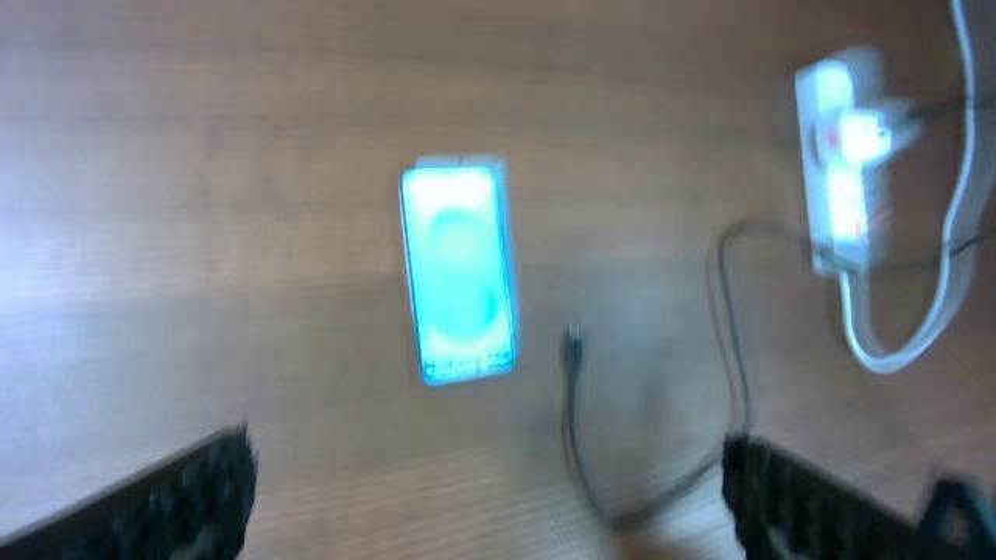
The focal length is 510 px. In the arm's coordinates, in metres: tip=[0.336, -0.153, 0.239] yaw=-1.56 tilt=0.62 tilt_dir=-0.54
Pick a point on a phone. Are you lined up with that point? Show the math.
Phone: at (455, 217)
Where the gripper would land if lowered straight down: (361, 352)
Gap right in the picture ≈ 0.061 m
Gap up in the picture ≈ 0.095 m
Picture right, in the arm's axes = (cos(yaw), sin(yaw)) = (cos(-1.56), sin(-1.56)) = (0.011, -1.000)
Picture up, in the arm's axes = (-sin(yaw), cos(yaw)) = (1.000, 0.011)
Move = gap right × picture right + gap up × picture up = 0.061 × (0.011, -1.000) + 0.095 × (1.000, 0.011) = (0.096, -0.060) m
Target = tip + move = (0.336, -0.153) + (0.096, -0.060) = (0.432, -0.213) m
Length of the move = √(0.096² + (-0.060)²) = 0.113 m
Lined up (within 0.02 m)? 0.113 ≥ 0.02, so no
